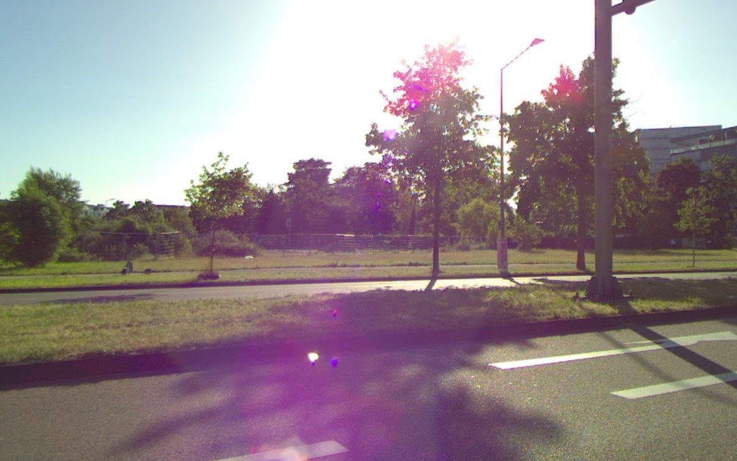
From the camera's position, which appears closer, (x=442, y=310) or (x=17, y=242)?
(x=442, y=310)

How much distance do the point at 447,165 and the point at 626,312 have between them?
17.4 meters

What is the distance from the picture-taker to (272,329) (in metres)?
7.41

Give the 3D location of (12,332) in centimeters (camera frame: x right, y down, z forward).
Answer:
(-422, 116, 724)

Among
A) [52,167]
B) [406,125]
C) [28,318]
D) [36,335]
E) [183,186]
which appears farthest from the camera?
[52,167]

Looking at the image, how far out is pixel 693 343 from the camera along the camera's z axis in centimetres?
824

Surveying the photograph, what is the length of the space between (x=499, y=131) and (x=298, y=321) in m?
23.3

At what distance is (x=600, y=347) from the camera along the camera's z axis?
7.82 m

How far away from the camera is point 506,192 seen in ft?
102

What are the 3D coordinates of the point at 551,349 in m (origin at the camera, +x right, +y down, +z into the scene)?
(2.32, 1.44, 7.73)

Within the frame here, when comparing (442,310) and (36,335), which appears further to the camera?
(442,310)

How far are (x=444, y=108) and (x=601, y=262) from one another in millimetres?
14280

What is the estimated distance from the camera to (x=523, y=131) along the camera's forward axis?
30600 mm

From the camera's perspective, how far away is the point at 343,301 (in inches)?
411

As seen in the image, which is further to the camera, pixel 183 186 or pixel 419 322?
pixel 183 186

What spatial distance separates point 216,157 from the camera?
72.3ft

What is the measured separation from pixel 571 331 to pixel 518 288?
4230 millimetres

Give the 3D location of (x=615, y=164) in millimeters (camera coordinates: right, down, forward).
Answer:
(11875, -3045, 29356)

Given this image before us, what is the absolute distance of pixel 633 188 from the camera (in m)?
32.5

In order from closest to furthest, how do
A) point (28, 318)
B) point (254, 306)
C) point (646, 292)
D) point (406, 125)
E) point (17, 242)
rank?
point (28, 318) < point (254, 306) < point (646, 292) < point (406, 125) < point (17, 242)

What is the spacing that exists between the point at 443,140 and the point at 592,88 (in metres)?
14.0

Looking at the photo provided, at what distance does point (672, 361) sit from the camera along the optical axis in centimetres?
706

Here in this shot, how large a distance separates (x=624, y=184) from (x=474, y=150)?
11.7m
